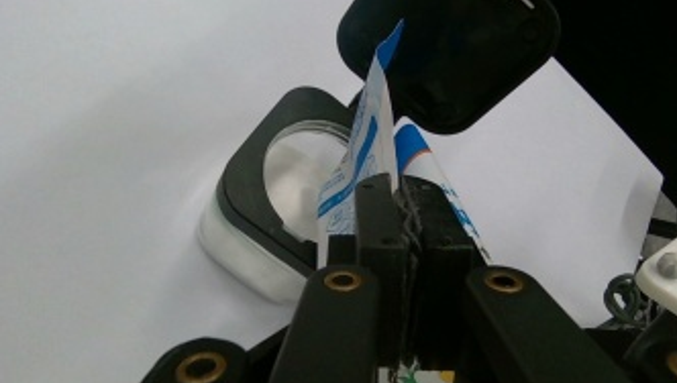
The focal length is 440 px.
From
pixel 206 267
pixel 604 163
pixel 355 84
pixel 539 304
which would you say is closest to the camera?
pixel 539 304

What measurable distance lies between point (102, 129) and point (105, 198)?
3.9 cm

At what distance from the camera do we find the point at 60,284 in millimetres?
206

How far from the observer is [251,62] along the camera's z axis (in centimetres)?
29.2

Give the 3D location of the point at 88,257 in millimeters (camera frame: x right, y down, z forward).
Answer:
(-120, 32, 214)

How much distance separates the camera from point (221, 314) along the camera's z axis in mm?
229

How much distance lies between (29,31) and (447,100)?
8.74 inches

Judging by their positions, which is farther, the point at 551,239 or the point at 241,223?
the point at 551,239

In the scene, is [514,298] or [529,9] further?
[529,9]

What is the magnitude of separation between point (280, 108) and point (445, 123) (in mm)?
76

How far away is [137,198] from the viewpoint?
233 millimetres

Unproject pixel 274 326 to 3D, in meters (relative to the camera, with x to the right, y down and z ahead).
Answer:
(-0.035, 0.073, 0.238)

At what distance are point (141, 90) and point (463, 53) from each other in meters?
0.18

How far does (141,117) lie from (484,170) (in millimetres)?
245

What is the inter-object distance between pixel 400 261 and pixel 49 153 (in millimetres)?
213

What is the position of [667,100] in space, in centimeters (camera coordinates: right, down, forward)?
(43.7, -12.0, 57.4)

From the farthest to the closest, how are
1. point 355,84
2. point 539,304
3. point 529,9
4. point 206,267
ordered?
point 355,84 > point 206,267 > point 529,9 > point 539,304

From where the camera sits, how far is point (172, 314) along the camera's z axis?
22.0cm

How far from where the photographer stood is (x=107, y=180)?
0.756 feet

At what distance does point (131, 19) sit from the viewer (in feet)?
0.88

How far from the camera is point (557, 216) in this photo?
36.4 cm

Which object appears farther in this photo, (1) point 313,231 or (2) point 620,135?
(2) point 620,135

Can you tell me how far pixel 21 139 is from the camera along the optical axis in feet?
0.72
